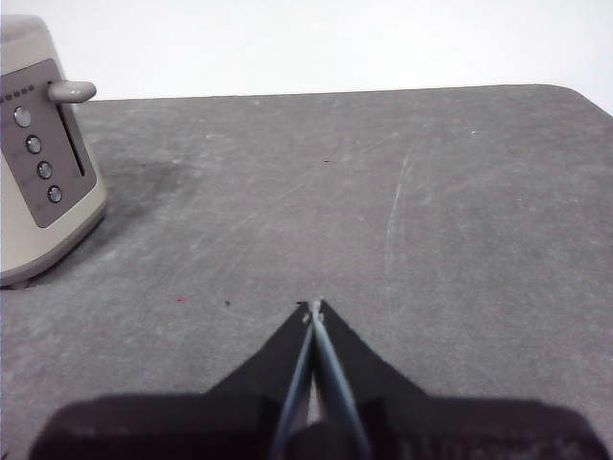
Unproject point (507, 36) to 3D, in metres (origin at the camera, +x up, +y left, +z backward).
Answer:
(0.299, -0.300, -0.676)

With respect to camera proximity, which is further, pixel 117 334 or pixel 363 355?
pixel 117 334

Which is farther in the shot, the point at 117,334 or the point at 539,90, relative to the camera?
the point at 539,90

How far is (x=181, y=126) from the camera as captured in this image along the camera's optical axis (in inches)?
25.48

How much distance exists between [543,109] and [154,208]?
1.754ft

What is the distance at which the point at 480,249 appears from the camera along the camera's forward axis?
350mm

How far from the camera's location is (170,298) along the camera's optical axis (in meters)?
0.323

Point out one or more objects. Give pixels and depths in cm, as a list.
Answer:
- grey lever (71, 90): 32.8 cm

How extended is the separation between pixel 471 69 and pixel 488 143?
0.793ft

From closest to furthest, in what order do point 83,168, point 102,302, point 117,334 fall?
point 117,334 → point 102,302 → point 83,168

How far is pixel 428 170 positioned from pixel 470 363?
26.4cm

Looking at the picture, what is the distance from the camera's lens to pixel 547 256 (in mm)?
338

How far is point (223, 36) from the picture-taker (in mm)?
718

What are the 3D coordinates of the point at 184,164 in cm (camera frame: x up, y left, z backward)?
(7.9, 15.9, -53.0)

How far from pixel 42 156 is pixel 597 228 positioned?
17.63 inches

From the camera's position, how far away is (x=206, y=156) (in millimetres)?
547

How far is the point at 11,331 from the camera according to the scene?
0.996 feet

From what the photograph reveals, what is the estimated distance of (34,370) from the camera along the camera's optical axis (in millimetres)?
273
